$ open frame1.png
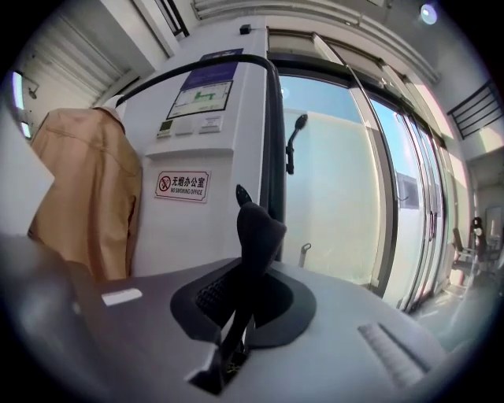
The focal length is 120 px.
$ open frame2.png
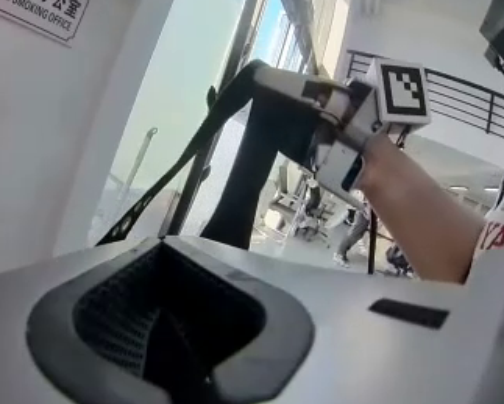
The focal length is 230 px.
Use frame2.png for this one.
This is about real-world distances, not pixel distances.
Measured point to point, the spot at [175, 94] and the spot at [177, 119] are 0.153 m apart.
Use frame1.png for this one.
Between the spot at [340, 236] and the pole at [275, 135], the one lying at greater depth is the spot at [340, 236].
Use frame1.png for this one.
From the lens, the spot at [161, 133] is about 0.416 m away.
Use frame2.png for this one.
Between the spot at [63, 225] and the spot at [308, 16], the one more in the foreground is the spot at [63, 225].
